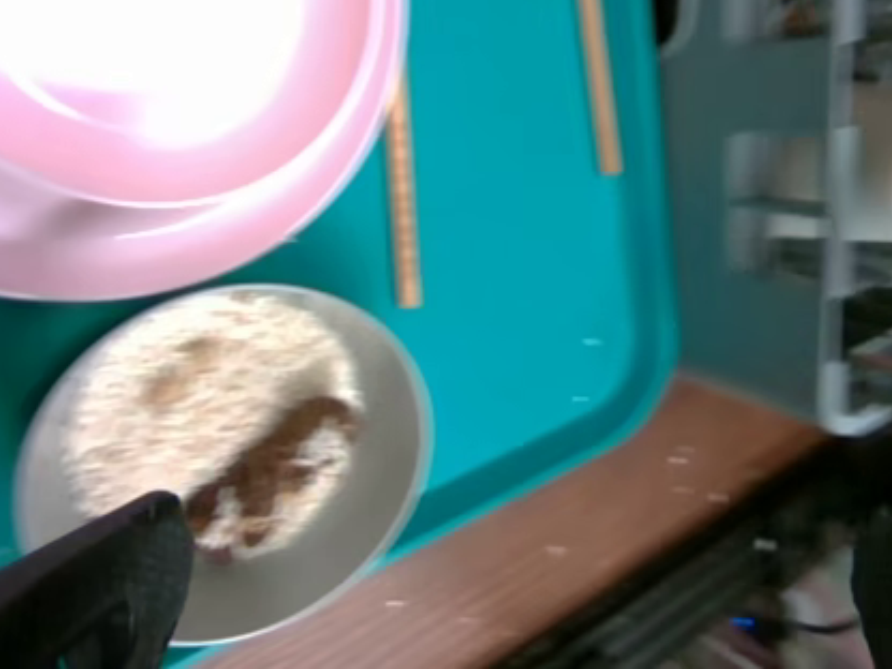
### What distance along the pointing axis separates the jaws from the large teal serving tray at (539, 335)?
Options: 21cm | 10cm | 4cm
21cm

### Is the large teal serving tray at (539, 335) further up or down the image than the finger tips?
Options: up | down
up

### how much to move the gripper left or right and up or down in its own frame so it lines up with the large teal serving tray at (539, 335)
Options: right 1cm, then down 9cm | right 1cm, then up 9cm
right 1cm, then down 9cm

